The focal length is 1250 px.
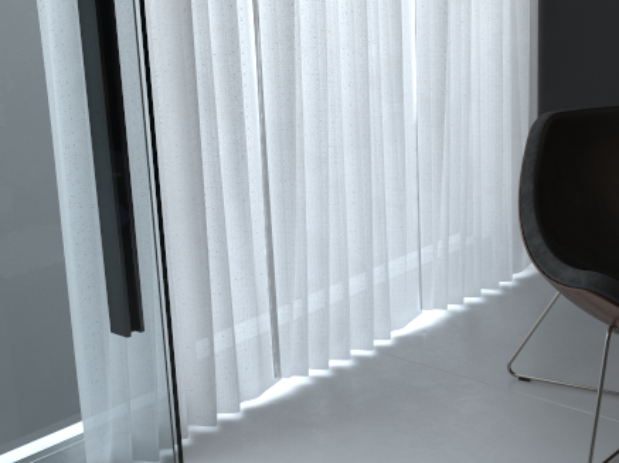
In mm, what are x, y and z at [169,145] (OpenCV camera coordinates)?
(-322, -199, 2885)

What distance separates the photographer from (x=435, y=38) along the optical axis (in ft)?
11.4

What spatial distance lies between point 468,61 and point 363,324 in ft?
2.68

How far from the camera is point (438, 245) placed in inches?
146

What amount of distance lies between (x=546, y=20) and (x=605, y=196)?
2.92 ft

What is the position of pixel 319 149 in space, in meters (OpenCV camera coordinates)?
(0.03, -0.21, 3.20)

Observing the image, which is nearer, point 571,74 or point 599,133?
point 599,133

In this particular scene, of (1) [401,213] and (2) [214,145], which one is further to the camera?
(1) [401,213]

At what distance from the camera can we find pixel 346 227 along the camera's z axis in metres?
3.33

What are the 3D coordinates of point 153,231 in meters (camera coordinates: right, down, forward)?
(-0.17, 0.00, 1.34)

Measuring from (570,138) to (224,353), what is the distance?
3.36 ft

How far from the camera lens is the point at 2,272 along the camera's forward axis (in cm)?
121

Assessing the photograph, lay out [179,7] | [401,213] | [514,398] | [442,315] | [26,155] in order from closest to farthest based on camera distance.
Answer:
[26,155], [179,7], [514,398], [401,213], [442,315]

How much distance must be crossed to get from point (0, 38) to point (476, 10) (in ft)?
8.56

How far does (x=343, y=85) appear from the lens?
329 centimetres

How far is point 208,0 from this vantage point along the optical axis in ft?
9.49

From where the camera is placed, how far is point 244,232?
9.98ft

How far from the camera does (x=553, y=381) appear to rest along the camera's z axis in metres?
3.22

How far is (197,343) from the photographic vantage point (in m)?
3.01

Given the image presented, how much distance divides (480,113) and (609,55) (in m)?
0.42

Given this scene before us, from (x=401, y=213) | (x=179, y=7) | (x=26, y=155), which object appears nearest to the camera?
(x=26, y=155)

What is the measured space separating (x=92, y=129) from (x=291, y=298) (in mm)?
1973

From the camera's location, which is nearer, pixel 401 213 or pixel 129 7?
pixel 129 7
